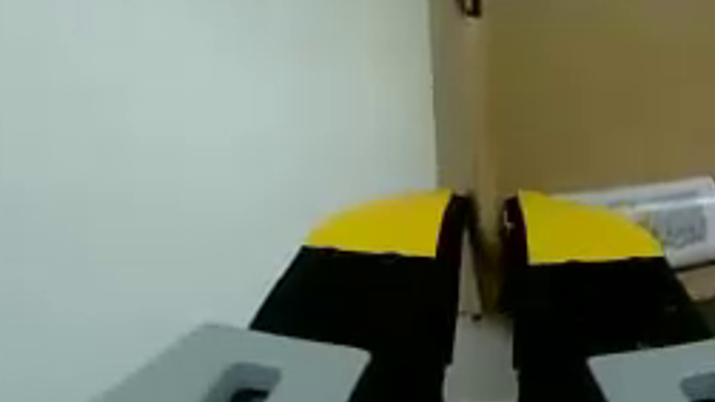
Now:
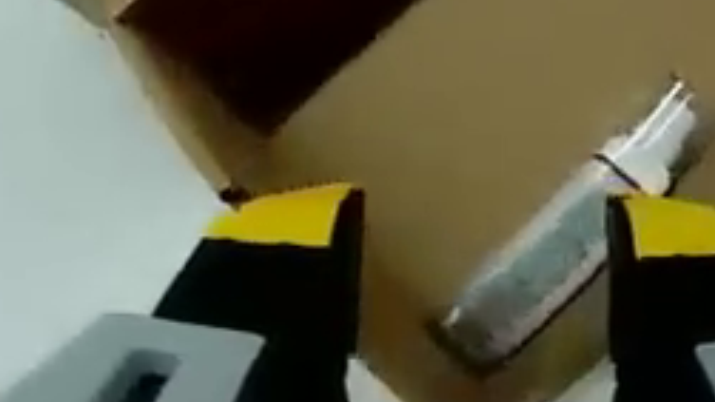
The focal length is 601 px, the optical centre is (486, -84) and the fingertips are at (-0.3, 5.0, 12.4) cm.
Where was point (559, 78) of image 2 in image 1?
[713, 108]
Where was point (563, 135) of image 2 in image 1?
[694, 151]
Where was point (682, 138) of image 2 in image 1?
out of view
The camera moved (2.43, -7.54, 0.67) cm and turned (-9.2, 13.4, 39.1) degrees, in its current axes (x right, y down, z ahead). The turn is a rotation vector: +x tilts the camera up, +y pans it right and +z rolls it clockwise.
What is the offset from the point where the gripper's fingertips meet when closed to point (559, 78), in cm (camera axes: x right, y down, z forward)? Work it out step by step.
In image 1: (713, 108)
Lens distortion: large, but it has little effect on this depth
With the camera's turn undone = (713, 108) rotated by (9.2, -13.4, -39.1) degrees = (602, -121)
Parallax in y = -121 - 78 = -199 px
Pixels from centre = -121 - (-84) = -37 px
Depth = (focal length · move down - pixels from centre · move ahead) / parallax = (601 · (-7.54) - (-37) · 0.67) / (-199) = (-4531.54 - (-24.79)) / (-199) = -4506.75 / (-199) = 22.6 cm
Right of the camera ≈ 2.8 cm
Down from the camera ≈ 6.3 cm
Offset = (right, down, depth) - fingertips = (2.8, 6.3, 22.6) - (-0.3, 5.0, 12.4) = (3.1, 1.3, 10.2) cm
If I closed now, would that point be between the fingertips? no
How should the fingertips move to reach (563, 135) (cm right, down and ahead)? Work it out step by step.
In image 1: (694, 151)
Lens distortion: large, but it has little effect on this depth
With the camera's turn undone = (694, 151) rotated by (9.2, -13.4, -39.1) degrees = (612, -80)
Parallax in y = -80 - 135 = -215 px
Pixels from centre = -80 - (-84) = 4 px
Depth = (focal length · move down - pixels from centre · move ahead) / parallax = (601 · (-7.54) - 4 · 0.67) / (-215) = (-4531.54 - 2.68) / (-215) = -4534.22 / (-215) = 21.1 cm
Right of the camera ≈ 2.8 cm
Down from the camera ≈ 8.1 cm
Offset = (right, down, depth) - fingertips = (2.8, 8.1, 21.1) - (-0.3, 5.0, 12.4) = (3.1, 3.1, 8.7) cm
If I closed now, would that point be between the fingertips? no
